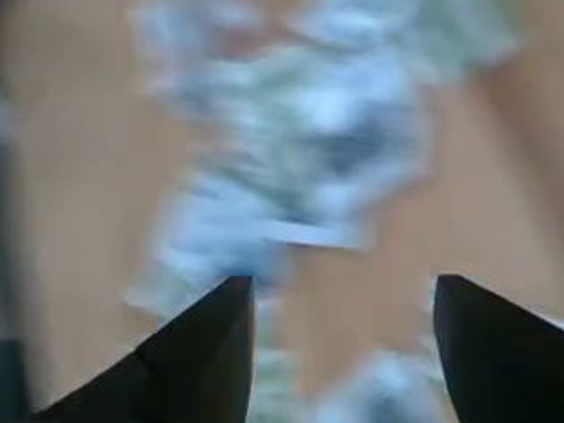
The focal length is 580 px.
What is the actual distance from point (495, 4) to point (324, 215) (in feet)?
0.311

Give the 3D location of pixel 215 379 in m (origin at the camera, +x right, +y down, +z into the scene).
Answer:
(-0.008, 0.021, 0.075)

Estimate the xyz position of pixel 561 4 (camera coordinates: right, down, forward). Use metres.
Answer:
(0.086, -0.064, 0.175)

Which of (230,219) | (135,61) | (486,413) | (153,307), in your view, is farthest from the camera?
(135,61)

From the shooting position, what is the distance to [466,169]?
0.191 m

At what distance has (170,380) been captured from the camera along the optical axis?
0.219ft

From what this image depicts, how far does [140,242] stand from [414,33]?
17.8 centimetres

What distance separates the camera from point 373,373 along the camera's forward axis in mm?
207

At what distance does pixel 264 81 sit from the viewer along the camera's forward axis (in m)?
0.249

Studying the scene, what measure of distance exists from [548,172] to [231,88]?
5.65 inches

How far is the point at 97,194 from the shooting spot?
340 millimetres

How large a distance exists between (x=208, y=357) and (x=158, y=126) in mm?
247

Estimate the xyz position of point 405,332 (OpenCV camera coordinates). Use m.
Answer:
(0.043, 0.042, 0.201)

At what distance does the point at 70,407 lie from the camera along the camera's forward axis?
0.201ft

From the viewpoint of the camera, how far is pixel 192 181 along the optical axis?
27.9 centimetres

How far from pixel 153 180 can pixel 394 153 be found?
0.147 metres

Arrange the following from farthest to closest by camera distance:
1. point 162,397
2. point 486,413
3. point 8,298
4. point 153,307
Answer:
point 8,298 > point 153,307 > point 486,413 > point 162,397

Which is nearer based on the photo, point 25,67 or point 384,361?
point 384,361

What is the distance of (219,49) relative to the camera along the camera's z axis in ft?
0.900

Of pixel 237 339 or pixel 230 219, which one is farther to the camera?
pixel 230 219

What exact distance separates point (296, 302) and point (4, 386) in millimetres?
269

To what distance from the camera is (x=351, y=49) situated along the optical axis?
21.9cm
